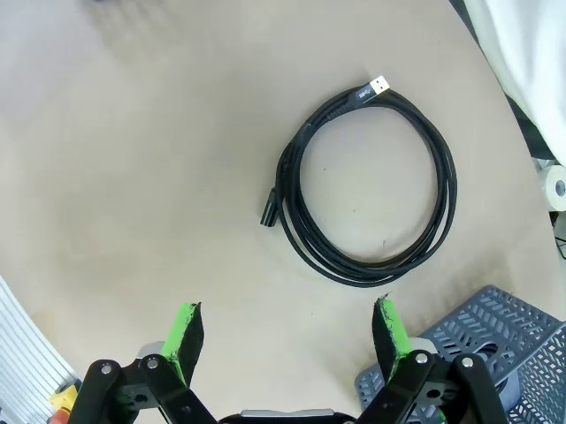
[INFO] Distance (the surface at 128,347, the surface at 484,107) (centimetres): 45.4
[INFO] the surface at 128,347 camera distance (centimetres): 30.3
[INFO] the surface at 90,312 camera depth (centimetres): 29.3
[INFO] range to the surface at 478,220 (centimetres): 29.0
